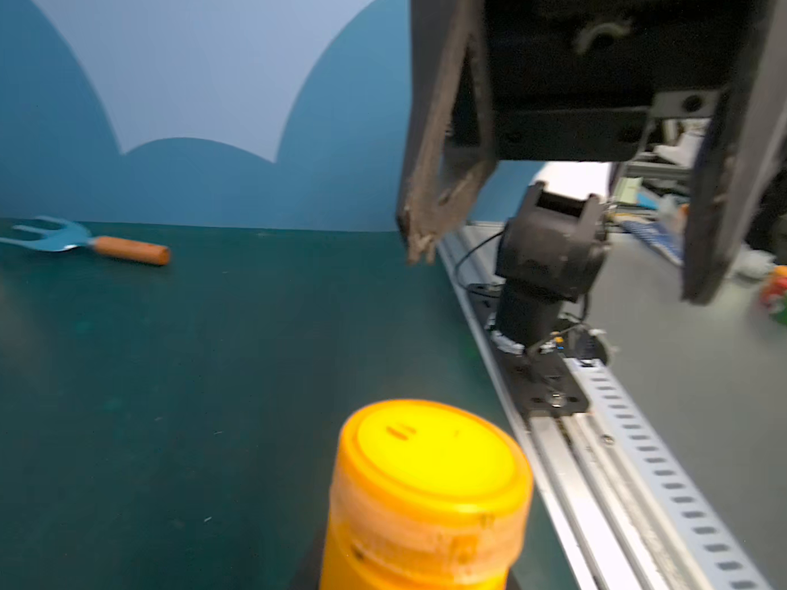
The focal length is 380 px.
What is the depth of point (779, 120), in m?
0.08
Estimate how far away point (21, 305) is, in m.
0.38
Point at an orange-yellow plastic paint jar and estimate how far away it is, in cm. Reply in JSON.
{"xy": [407, 577], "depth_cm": 5.8}
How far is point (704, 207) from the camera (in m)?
0.09
